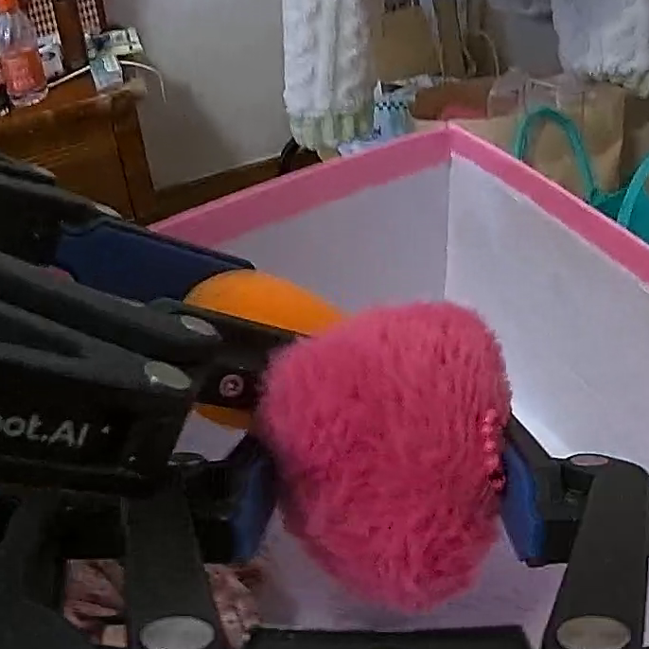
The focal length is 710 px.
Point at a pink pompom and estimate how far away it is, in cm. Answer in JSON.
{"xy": [384, 415], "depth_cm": 11.7}
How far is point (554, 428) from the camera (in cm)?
27.3
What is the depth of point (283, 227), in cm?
24.4
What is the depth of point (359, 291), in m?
0.283
